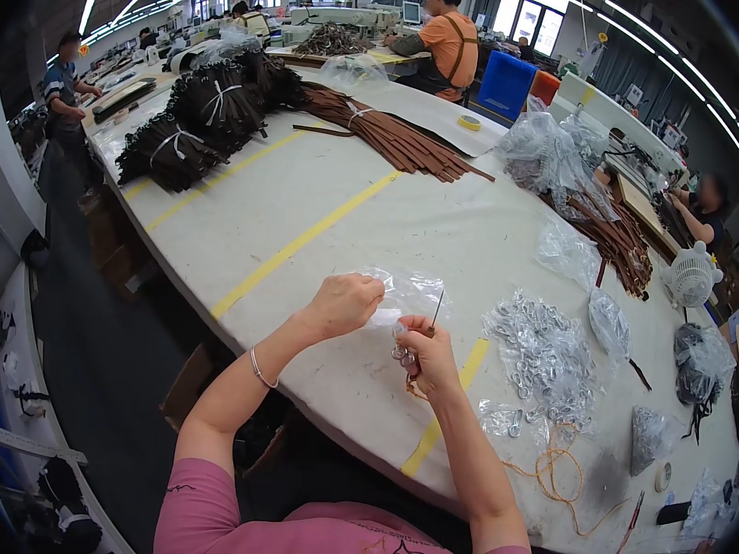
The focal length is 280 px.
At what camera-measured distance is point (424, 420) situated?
37.7 centimetres

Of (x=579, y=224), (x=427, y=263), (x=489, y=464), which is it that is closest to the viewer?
(x=489, y=464)

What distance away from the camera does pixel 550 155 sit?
0.645 meters

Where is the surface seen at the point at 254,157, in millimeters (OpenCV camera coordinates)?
(-315, -327, 684)

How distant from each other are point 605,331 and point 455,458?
0.430 meters

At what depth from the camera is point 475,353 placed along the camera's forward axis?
449 mm

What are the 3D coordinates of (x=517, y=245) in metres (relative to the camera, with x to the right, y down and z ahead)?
(0.346, -0.076, 0.597)

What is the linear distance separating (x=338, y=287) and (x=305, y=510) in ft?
1.335

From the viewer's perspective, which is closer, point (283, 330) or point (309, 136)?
point (283, 330)

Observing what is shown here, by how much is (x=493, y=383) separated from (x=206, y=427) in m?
0.425

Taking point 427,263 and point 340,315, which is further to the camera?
point 427,263

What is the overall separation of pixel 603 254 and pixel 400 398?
0.731 metres

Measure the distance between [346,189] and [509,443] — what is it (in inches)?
24.27

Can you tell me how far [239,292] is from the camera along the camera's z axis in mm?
451

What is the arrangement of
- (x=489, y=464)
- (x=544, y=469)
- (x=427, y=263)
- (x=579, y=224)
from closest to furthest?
(x=489, y=464), (x=544, y=469), (x=427, y=263), (x=579, y=224)

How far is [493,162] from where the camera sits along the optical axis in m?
0.795

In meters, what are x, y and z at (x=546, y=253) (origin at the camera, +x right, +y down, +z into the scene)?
(0.418, -0.057, 0.573)

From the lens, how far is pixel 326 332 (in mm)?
323

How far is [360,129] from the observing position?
2.509ft

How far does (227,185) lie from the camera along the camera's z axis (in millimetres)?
608

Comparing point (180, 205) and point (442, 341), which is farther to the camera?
point (180, 205)

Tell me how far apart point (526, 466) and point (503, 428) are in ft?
0.282

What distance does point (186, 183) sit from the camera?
1.857 ft
